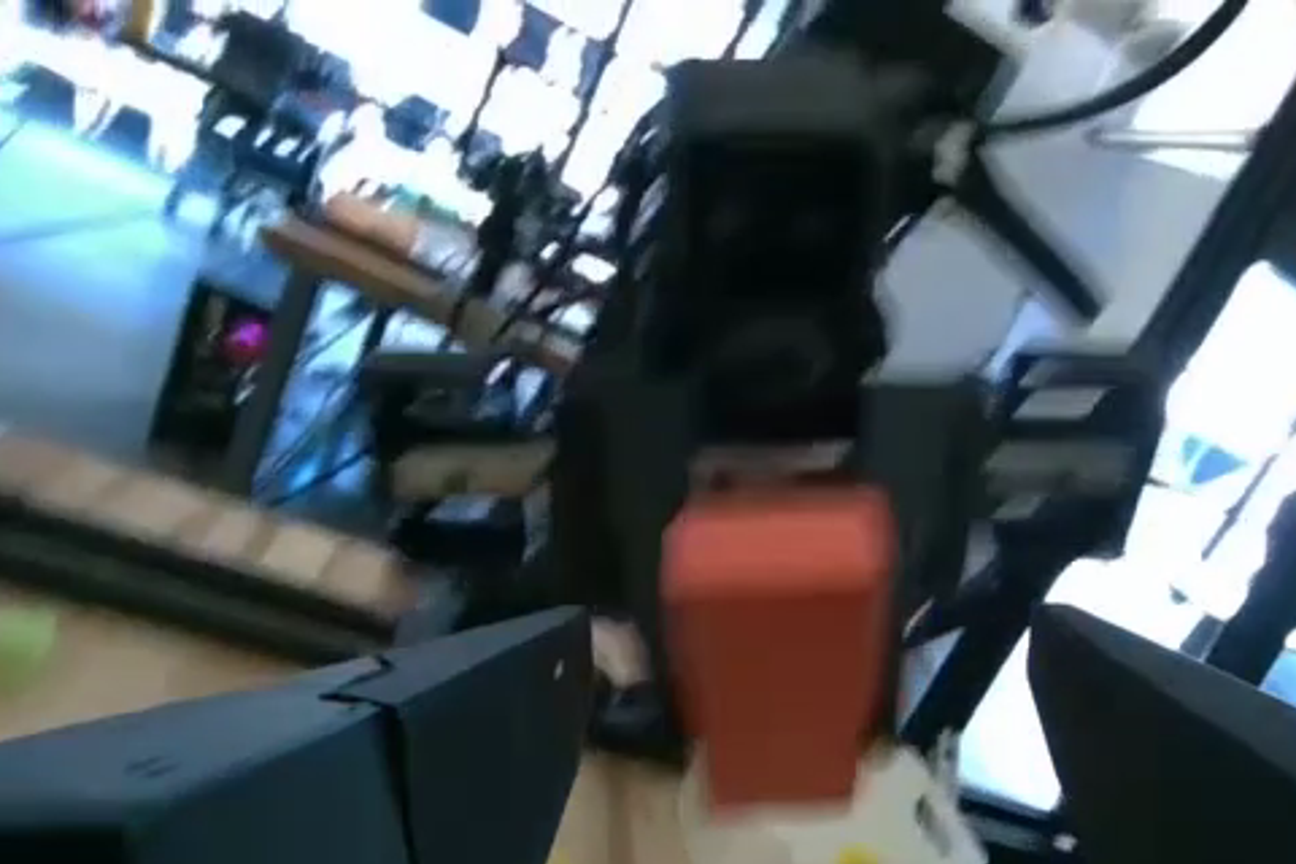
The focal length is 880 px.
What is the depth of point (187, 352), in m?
2.32
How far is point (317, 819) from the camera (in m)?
0.06
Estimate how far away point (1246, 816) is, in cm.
6.8
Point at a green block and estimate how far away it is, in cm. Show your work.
Location: (14, 635)
Edges: (14, 608), (14, 692)
Size in pixels = 692 - 608 = 84 px
True size ~ 4.6 cm
Distance from the camera = focal length * true size / size in pixels = 880 * 4.6 / 84 = 48.2 cm
